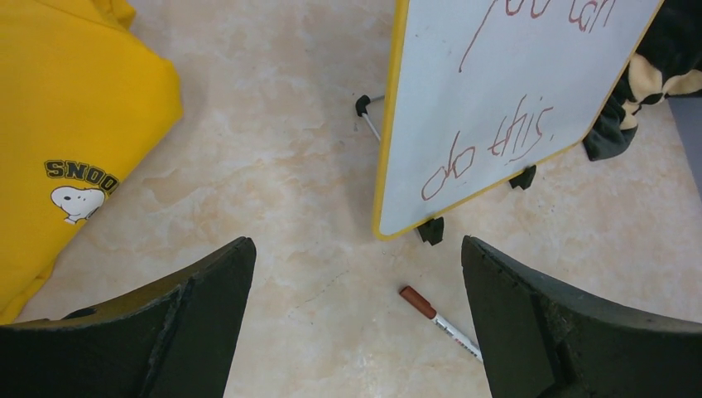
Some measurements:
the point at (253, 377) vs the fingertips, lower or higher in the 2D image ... lower
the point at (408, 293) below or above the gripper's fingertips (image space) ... below
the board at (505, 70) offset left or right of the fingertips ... right 5in
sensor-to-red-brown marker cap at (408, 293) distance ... 14in
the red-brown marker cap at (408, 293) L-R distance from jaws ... right 2in
